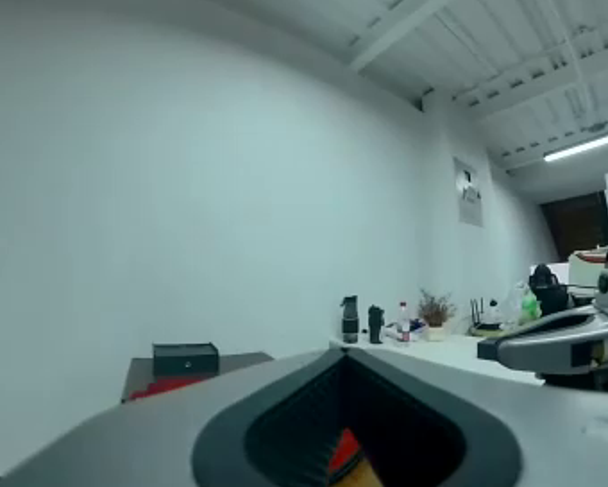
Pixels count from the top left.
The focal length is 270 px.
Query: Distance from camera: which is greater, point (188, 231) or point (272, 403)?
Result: Point (188, 231).
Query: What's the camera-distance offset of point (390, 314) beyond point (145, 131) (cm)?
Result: 64.5 centimeters.
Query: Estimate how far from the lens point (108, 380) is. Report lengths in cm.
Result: 94.5 centimeters.
